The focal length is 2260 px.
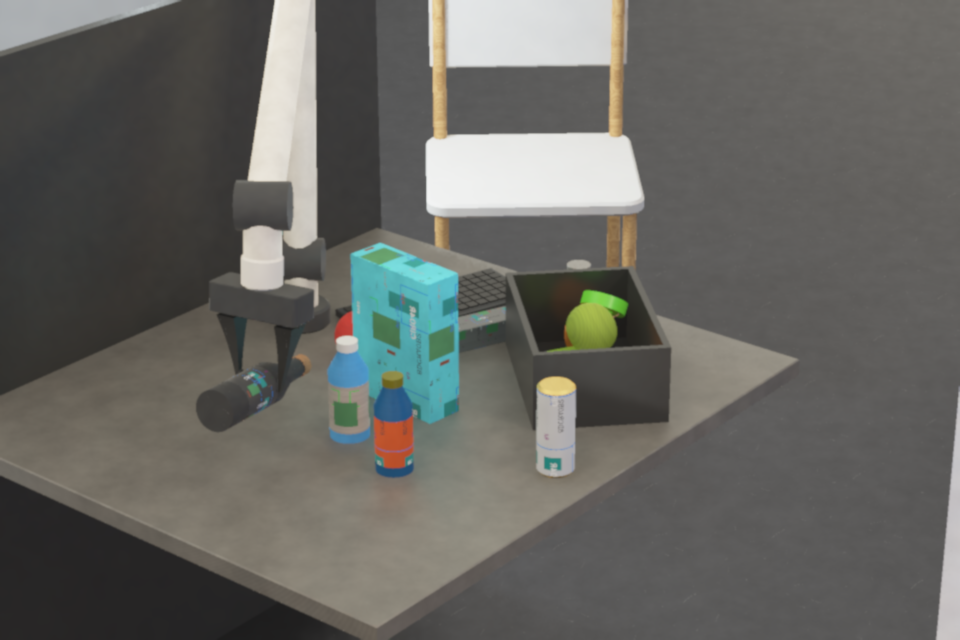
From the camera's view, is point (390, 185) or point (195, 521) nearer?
point (195, 521)

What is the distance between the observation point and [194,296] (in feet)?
11.99

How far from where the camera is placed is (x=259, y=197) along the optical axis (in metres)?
3.04

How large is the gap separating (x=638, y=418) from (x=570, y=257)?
2.21 m

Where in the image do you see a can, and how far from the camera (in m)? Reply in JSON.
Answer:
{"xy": [555, 427], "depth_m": 3.096}

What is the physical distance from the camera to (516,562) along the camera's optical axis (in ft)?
13.63

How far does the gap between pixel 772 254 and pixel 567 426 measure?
2.47 m

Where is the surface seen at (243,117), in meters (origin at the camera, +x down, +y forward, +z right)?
(-0.326, 3.634, -0.380)

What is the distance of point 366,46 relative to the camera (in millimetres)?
3827

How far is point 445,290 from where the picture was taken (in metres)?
3.22

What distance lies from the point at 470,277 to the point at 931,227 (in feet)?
7.29

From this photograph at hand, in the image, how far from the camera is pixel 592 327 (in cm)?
332.6

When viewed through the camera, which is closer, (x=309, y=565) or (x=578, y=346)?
(x=309, y=565)

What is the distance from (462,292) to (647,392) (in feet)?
1.70

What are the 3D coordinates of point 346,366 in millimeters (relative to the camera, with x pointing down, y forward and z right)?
(66, 3189, -188)

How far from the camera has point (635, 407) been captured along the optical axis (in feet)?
10.73

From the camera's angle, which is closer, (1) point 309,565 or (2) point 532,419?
(1) point 309,565

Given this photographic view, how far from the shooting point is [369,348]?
333.3 cm
